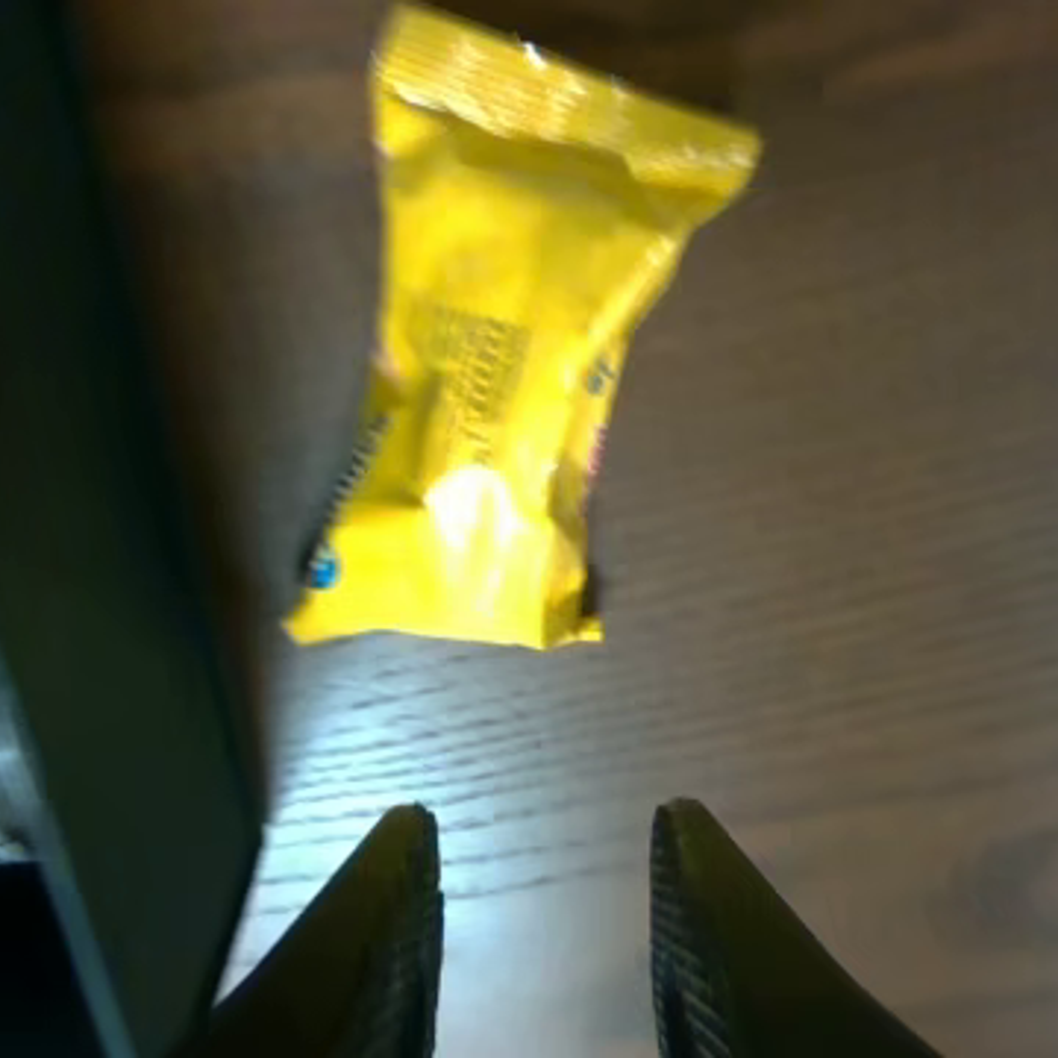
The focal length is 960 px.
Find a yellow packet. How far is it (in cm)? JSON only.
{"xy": [556, 177], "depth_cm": 16.1}
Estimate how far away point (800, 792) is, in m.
0.231
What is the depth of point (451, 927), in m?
0.236
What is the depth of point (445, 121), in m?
0.160
